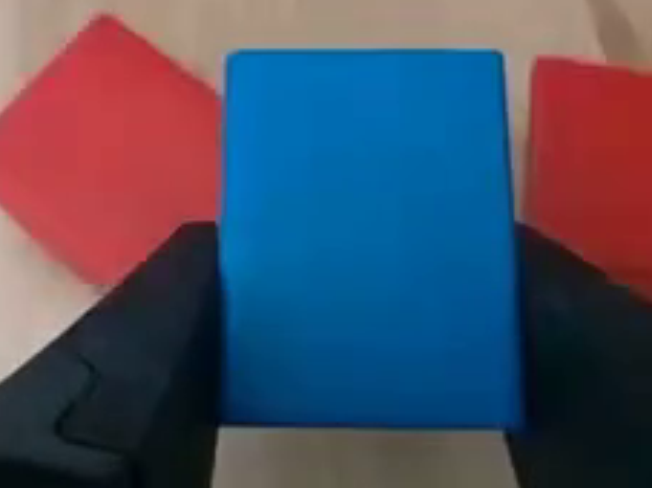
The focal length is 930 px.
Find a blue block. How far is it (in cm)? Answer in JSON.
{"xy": [366, 231], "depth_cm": 8.9}
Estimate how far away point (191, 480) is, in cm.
7.8
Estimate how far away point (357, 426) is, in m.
0.085
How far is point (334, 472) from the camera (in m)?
0.124
